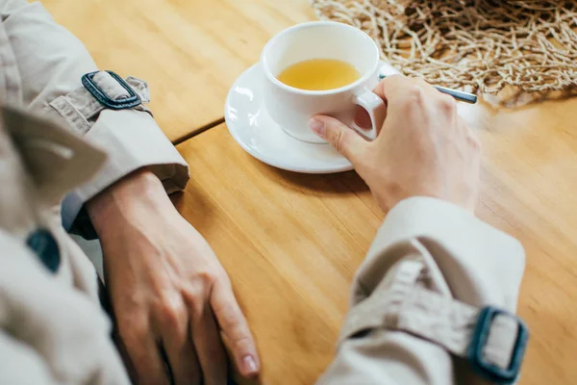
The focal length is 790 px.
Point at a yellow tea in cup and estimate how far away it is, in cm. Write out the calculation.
Pixel: (319, 74)
Opposite edges: (277, 77), (359, 73)
Span in pixels = √((359 - 277)² + (77 - 73)²) = 82 px
Actual span ≈ 6.6 cm
Depth = focal length · actual span / span in pixels = 790 · 6.6 / 82 = 63.6 cm
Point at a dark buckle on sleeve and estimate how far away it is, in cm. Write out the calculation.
Pixel: (106, 97)
Opposite edges: (82, 80), (139, 104)
Span in pixels = √((139 - 82)² + (104 - 80)²) = 62 px
Actual span ≈ 4.7 cm
Depth = focal length · actual span / span in pixels = 790 · 4.7 / 62 = 59.9 cm
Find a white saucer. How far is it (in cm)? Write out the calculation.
Pixel: (272, 135)
Opposite edges: (228, 96), (339, 171)
Span in pixels = √((339 - 228)² + (171 - 96)²) = 134 px
Actual span ≈ 10.4 cm
Depth = focal length · actual span / span in pixels = 790 · 10.4 / 134 = 61.3 cm
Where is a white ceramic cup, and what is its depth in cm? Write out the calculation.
Pixel: (321, 101)
Opposite edges: (263, 70), (376, 84)
Span in pixels = √((376 - 263)² + (84 - 70)²) = 114 px
Actual span ≈ 8.7 cm
Depth = focal length · actual span / span in pixels = 790 · 8.7 / 114 = 60.3 cm
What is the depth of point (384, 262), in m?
0.48
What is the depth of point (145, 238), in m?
0.54
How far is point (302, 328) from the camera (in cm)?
51.0
